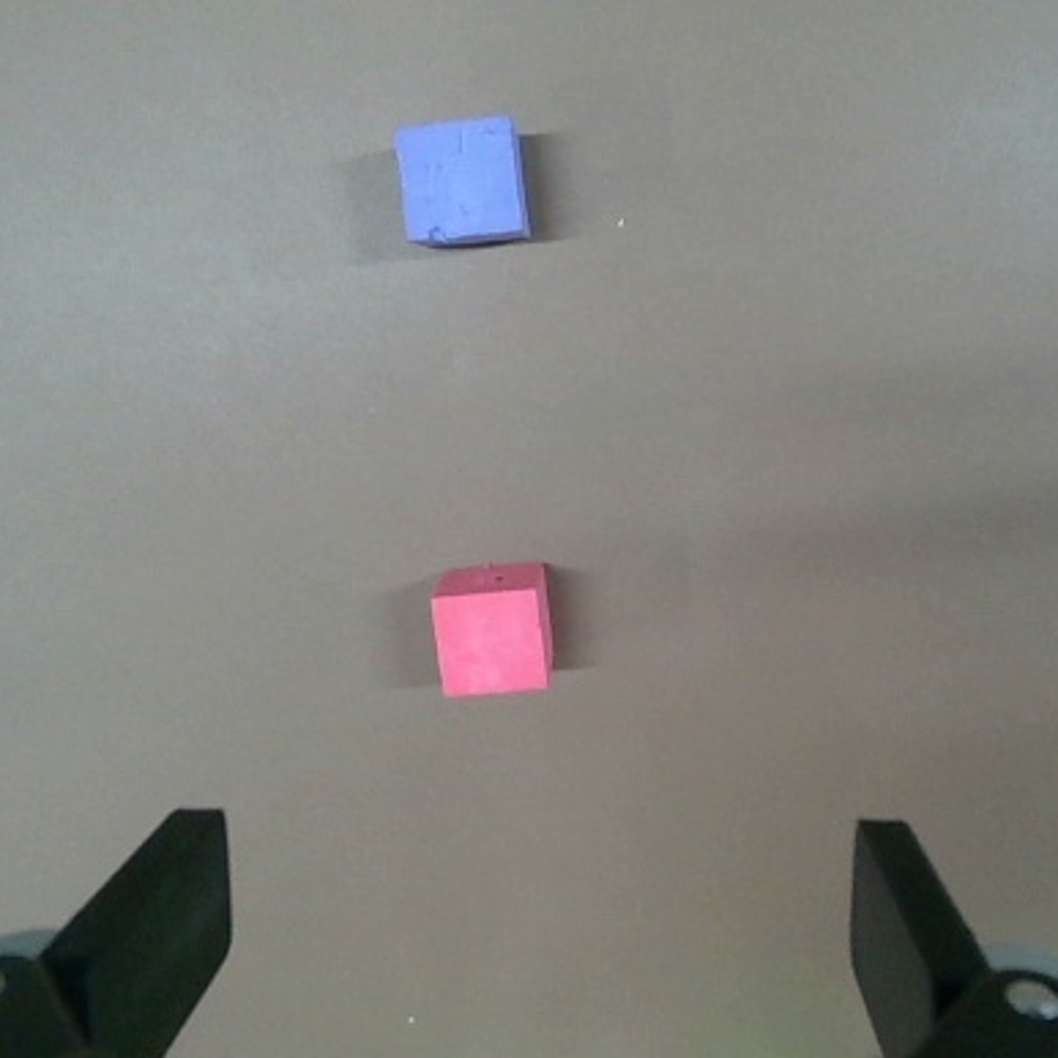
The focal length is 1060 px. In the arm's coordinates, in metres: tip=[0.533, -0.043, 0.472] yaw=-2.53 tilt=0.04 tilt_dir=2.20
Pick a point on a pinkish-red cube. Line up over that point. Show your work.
Pinkish-red cube: pixel (493, 627)
Where the gripper would land: (593, 483)
Gap right in the image ≈ -0.056 m
Gap up in the image ≈ -0.072 m
Image right, in the arm's axes = (cos(yaw), sin(yaw)) = (cos(-2.53), sin(-2.53)) = (-0.819, -0.574)
Image up, in the arm's axes = (-sin(yaw), cos(yaw)) = (0.574, -0.819)
Move = gap right * image right + gap up * image up = -0.056 * (-0.819, -0.574) + (-0.072) * (0.574, -0.819) = (0.005, 0.091) m
Target = tip + move = (0.533, -0.043) + (0.005, 0.091) = (0.538, 0.048) m
Length of the move = sqrt(0.005^2 + 0.091^2) = 0.091 m
Lined up before moving (within 0.02 m)? 0.091 >= 0.02, so no
